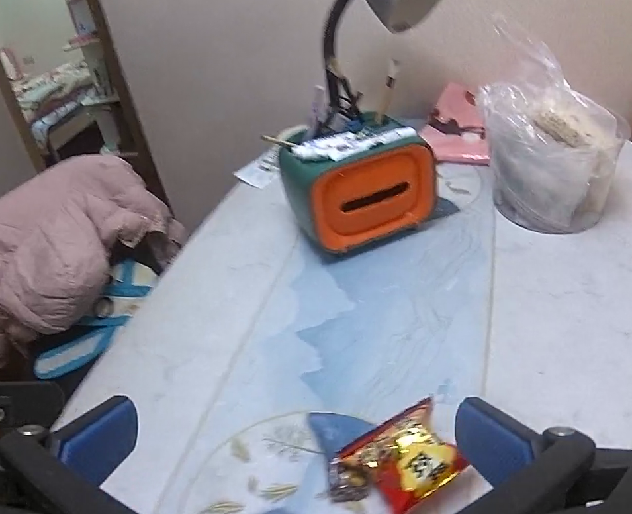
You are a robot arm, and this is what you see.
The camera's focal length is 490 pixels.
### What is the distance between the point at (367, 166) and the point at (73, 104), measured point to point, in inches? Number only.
132.0

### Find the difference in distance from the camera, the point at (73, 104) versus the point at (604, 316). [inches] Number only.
106.0

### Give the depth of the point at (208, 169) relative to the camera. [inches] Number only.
52.8

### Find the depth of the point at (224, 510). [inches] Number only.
16.7

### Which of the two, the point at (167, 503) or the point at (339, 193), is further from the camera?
point at (339, 193)

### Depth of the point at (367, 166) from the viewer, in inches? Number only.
24.7

